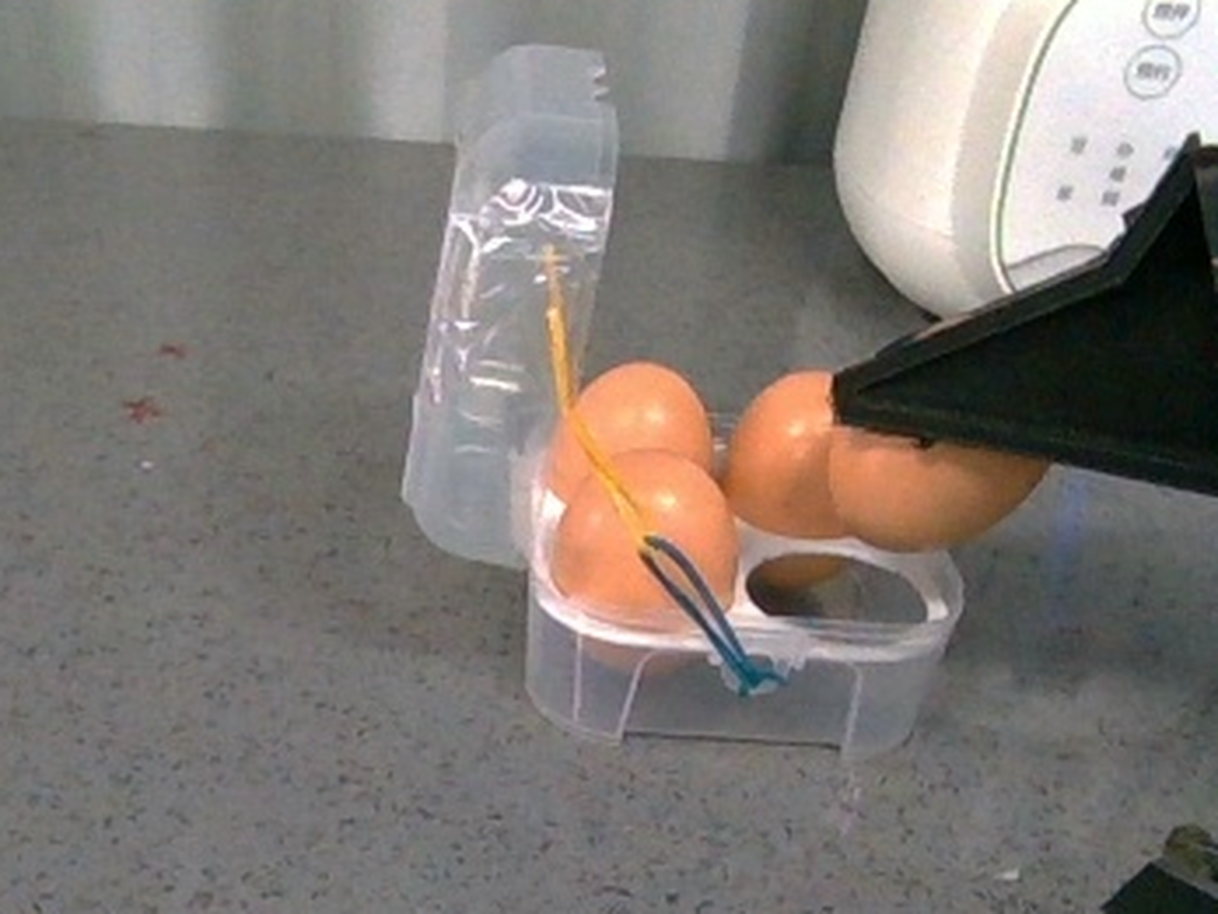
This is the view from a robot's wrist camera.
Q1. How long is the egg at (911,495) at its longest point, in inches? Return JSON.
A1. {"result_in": 1.5}

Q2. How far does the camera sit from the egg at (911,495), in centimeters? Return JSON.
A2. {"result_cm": 29.8}

